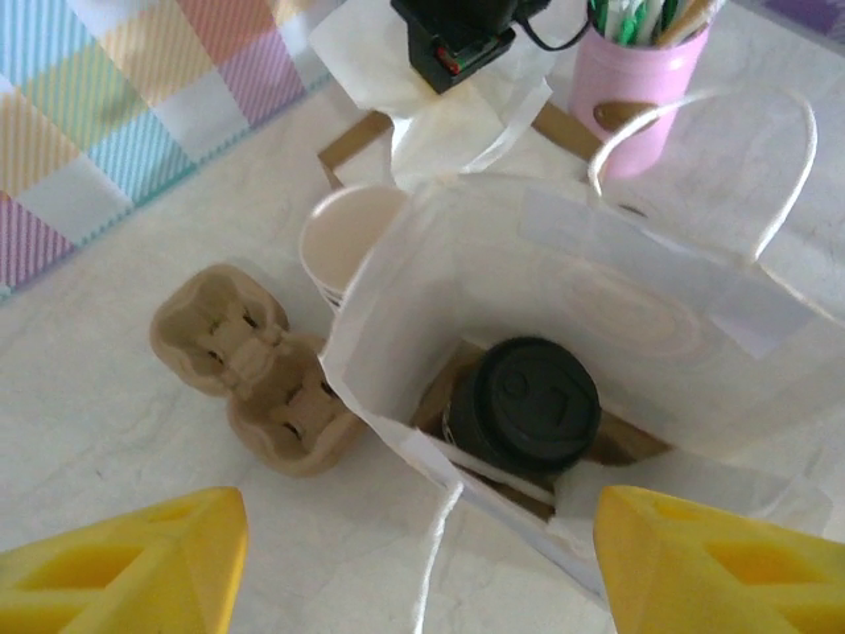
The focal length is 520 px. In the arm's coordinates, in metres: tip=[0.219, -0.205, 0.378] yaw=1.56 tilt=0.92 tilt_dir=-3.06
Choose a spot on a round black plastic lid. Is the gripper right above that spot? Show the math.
Round black plastic lid: pixel (535, 403)
Spot straight below the gripper: (476, 562)
Gap right in the image: about 0.045 m
Gap up in the image: about 0.084 m
Image right, in the arm's axes = (cos(yaw), sin(yaw)) = (cos(1.56), sin(1.56)) = (0.011, 1.000)
Image up, in the arm's axes = (-sin(yaw), cos(yaw)) = (-1.000, 0.011)
Move = gap right * image right + gap up * image up = 0.045 * (0.011, 1.000) + 0.084 * (-1.000, 0.011) = (-0.084, 0.046) m
New position = tip + move = (0.219, -0.205) + (-0.084, 0.046) = (0.135, -0.159) m
Length of the move = sqrt((-0.084)^2 + 0.046^2) = 0.096 m
Lined up (within 0.02 m)? 0.096 >= 0.02, so no
